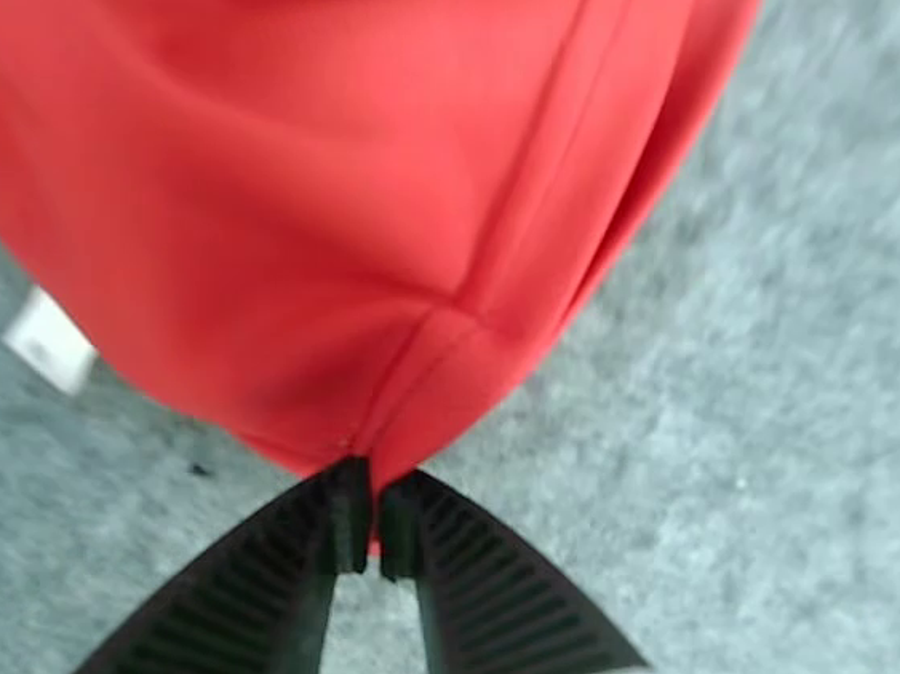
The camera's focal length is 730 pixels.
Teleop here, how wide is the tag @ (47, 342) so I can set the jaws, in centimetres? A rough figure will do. Around 2 cm, I'd say.
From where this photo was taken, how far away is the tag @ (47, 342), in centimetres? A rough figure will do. Approximately 13 cm.
